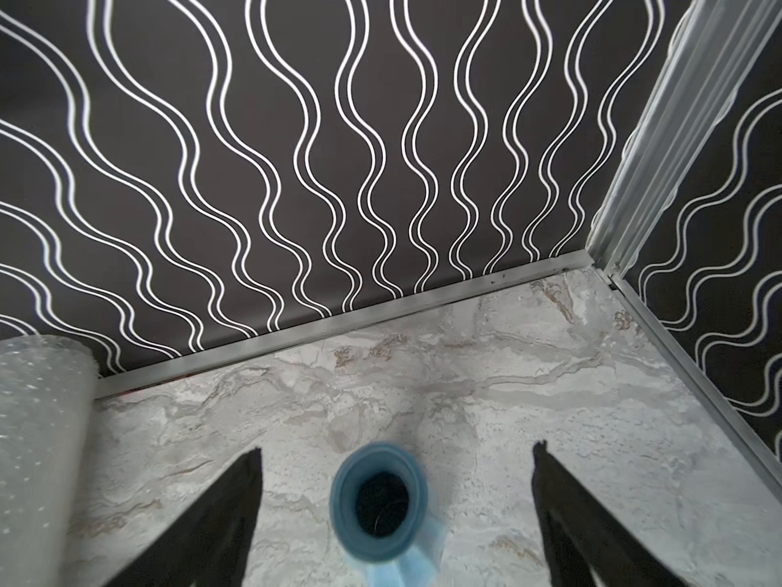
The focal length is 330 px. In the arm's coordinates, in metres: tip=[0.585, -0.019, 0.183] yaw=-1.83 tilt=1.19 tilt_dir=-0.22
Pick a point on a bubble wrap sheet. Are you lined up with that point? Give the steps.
Bubble wrap sheet: at (19, 392)
Where the gripper would land, going straight down: (413, 506)
Gap right in the image: about -0.292 m
Gap up in the image: about 0.079 m
Image right, in the arm's axes = (cos(yaw), sin(yaw)) = (cos(-1.83), sin(-1.83)) = (-0.256, -0.967)
Image up, in the arm's axes = (-sin(yaw), cos(yaw)) = (0.967, -0.256)
Move = gap right * image right + gap up * image up = -0.292 * (-0.256, -0.967) + 0.079 * (0.967, -0.256) = (0.151, 0.262) m
Goal = tip + move = (0.585, -0.019) + (0.151, 0.262) = (0.736, 0.243) m
Distance to move = sqrt(0.151^2 + 0.262^2) = 0.302 m
Lined up (within 0.02 m)? 0.302 >= 0.02, so no
